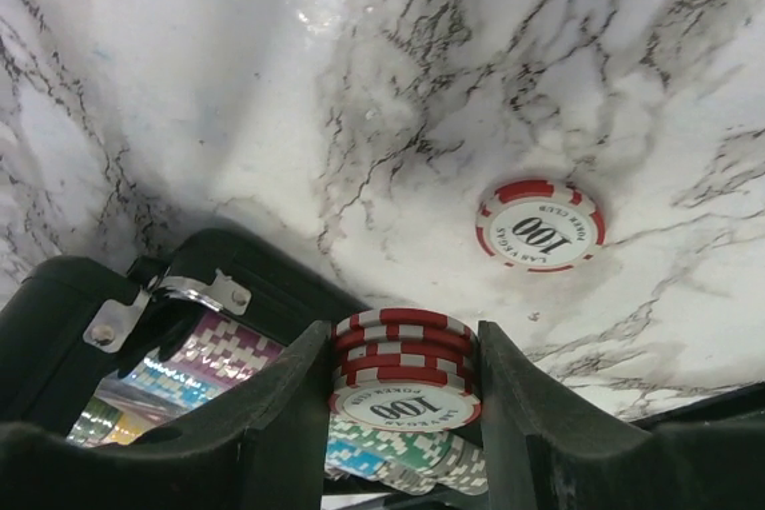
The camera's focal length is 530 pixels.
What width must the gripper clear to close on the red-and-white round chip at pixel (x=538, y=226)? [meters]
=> roughly 0.039 m
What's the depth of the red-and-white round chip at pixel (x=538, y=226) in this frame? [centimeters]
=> 16.3 cm from the camera.
